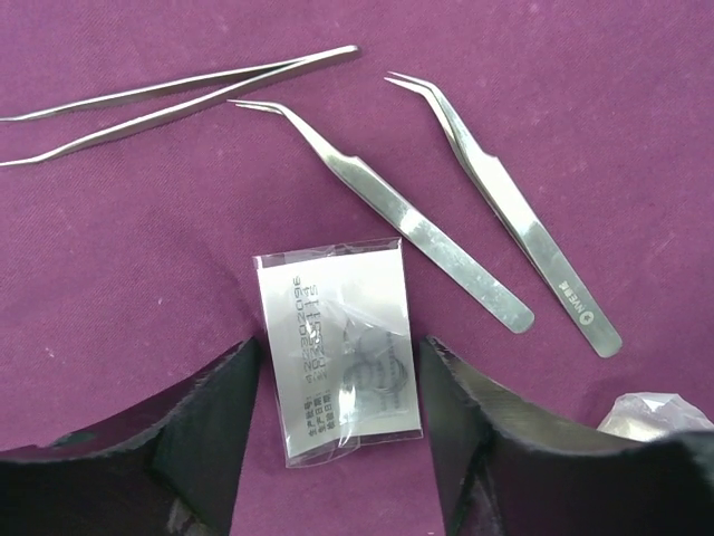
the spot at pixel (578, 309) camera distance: 147 millimetres
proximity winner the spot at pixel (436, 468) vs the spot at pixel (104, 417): The spot at pixel (436, 468)
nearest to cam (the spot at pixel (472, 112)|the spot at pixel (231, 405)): The spot at pixel (231, 405)
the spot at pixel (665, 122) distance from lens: 136 millimetres
